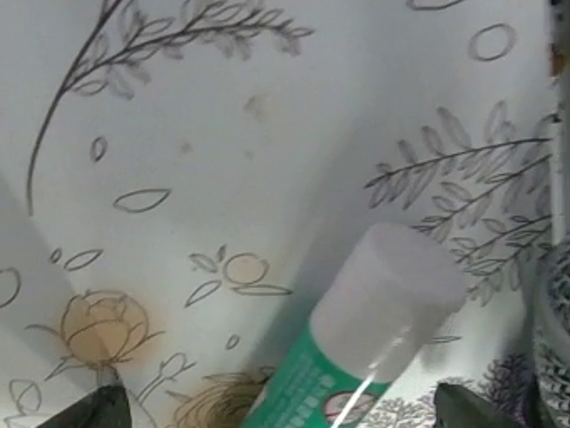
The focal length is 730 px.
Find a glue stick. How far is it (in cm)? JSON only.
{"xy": [393, 296], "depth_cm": 12.1}
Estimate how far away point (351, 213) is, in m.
0.126
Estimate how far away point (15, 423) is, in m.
0.152
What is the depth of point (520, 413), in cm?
15.3
